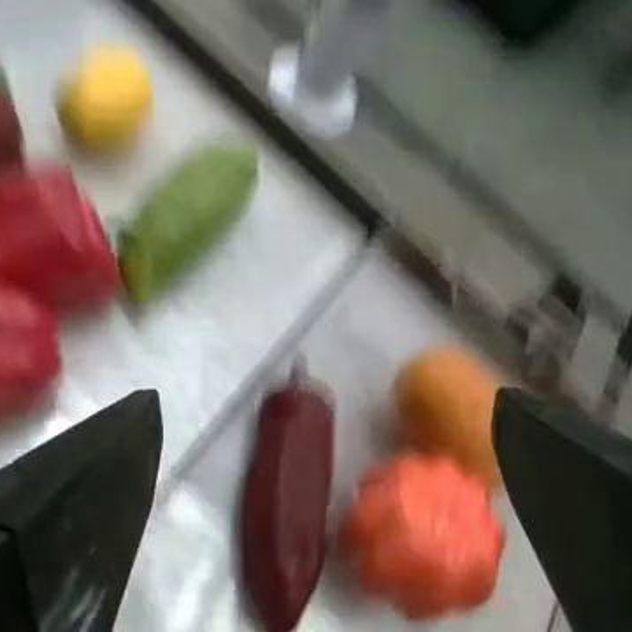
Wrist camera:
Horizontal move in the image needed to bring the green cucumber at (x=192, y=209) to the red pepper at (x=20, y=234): left.
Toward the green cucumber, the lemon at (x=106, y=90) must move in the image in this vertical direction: down.
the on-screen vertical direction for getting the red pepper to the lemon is up
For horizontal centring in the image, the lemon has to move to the right.
